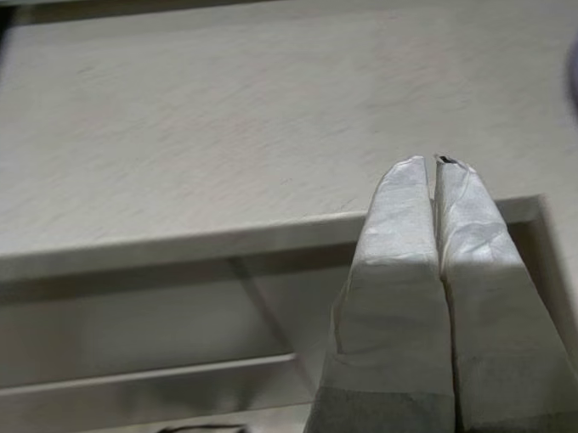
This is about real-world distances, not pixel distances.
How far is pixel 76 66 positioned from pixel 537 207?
365mm

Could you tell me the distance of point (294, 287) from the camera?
463 mm

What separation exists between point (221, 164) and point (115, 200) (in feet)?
0.246

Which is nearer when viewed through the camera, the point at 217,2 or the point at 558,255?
the point at 558,255

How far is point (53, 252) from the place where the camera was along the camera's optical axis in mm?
388

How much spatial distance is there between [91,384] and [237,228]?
0.416 metres

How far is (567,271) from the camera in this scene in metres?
0.308

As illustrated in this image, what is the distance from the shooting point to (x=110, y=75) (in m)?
0.450

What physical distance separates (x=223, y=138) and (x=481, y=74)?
191mm

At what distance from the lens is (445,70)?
38.7cm

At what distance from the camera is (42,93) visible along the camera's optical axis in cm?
45.3

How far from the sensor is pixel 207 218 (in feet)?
1.221

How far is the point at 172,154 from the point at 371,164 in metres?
0.141

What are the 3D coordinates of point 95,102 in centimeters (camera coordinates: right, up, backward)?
(-14.3, 8.7, -43.9)

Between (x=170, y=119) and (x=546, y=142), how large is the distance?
10.51 inches

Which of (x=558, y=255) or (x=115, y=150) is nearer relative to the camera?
(x=558, y=255)

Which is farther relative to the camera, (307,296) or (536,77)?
(307,296)

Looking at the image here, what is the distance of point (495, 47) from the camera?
0.387 meters

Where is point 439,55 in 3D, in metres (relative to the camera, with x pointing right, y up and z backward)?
(0.112, 0.120, -0.394)

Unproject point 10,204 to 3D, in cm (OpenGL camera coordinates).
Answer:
(-18.9, 0.9, -41.1)

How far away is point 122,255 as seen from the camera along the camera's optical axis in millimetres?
388
